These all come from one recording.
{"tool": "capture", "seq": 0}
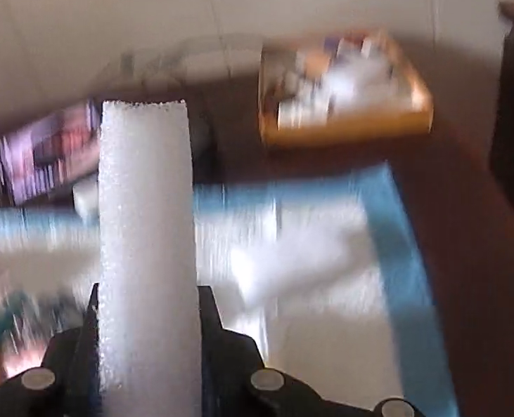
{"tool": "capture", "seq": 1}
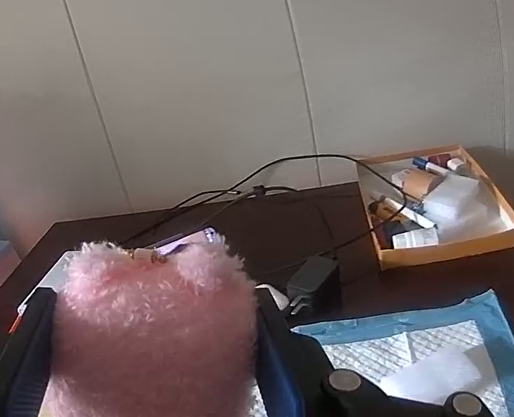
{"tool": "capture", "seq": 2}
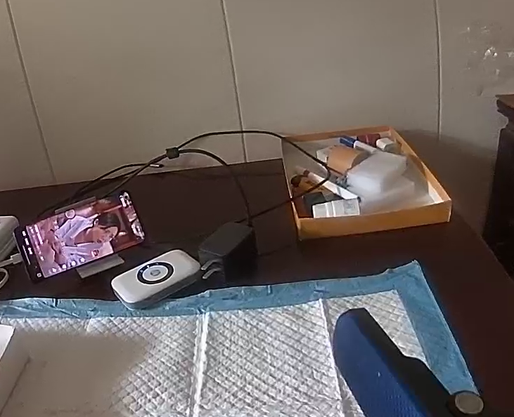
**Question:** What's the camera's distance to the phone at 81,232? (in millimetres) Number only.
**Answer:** 508

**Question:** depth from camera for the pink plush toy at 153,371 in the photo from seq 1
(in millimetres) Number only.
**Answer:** 96

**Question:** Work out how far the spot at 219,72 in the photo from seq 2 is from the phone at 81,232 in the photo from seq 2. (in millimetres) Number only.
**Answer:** 385

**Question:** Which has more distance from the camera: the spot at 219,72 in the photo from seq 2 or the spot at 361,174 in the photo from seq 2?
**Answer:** spot at 219,72 in the photo from seq 2

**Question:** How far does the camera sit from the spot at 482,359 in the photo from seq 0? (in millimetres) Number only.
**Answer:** 267

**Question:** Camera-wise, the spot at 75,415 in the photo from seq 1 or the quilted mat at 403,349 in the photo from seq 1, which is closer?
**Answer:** spot at 75,415 in the photo from seq 1

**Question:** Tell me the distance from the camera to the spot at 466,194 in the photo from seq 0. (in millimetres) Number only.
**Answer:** 395

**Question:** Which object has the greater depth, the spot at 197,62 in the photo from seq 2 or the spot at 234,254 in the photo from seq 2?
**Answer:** spot at 197,62 in the photo from seq 2

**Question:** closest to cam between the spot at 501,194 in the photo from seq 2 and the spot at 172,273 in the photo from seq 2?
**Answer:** spot at 172,273 in the photo from seq 2

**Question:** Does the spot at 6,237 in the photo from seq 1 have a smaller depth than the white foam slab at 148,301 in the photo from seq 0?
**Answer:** Nope

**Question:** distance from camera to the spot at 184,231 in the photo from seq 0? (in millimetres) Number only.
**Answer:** 94

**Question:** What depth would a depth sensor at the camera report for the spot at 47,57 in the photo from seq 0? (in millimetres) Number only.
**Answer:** 742

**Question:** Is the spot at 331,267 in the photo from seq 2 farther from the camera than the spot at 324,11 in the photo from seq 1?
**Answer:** Nope

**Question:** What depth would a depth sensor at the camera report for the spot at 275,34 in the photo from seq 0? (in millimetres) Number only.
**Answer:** 720

